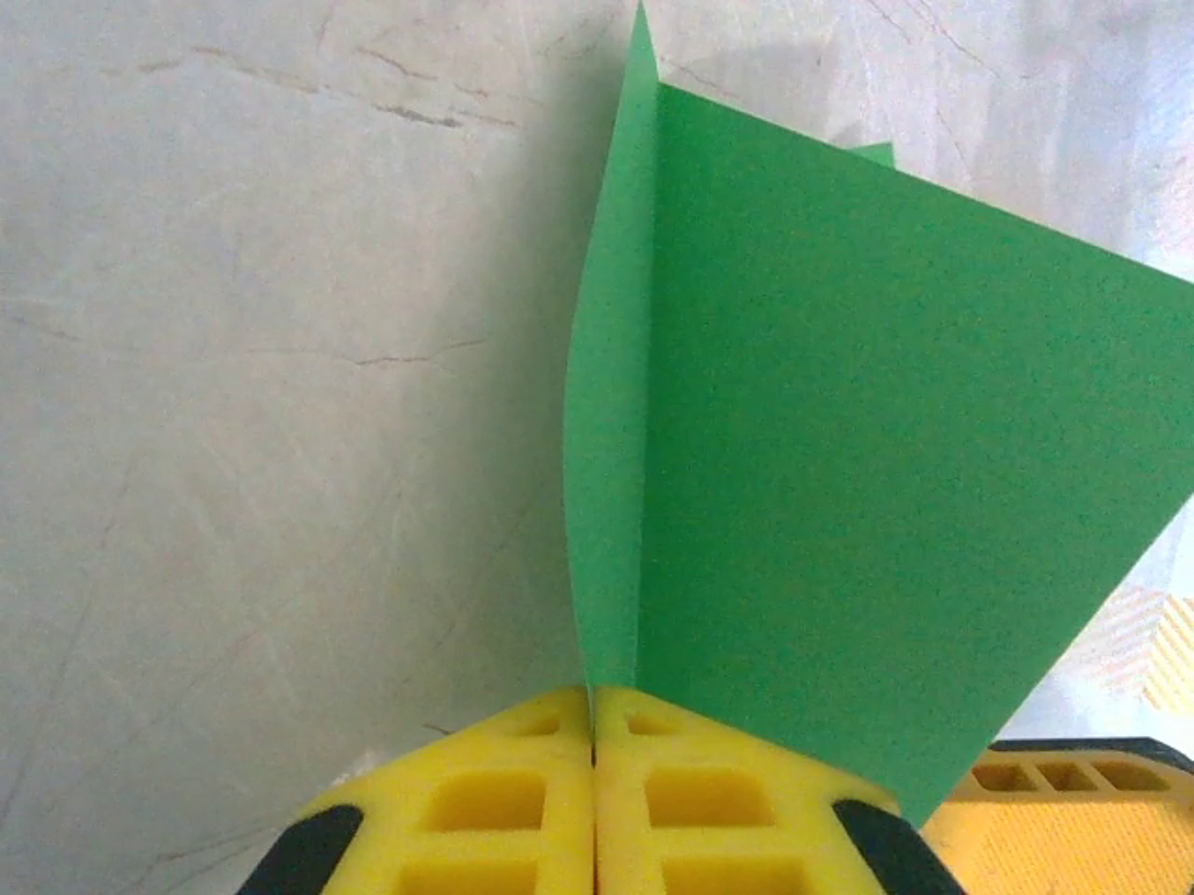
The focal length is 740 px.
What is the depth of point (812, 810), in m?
0.062
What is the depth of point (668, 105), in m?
0.098
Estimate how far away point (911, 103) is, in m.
0.152
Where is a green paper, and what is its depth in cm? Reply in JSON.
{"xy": [918, 409], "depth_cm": 8.9}
